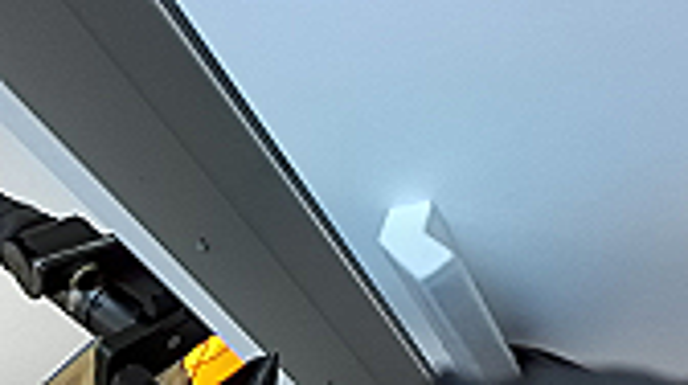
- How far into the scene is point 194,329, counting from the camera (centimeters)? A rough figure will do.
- 28 centimetres.
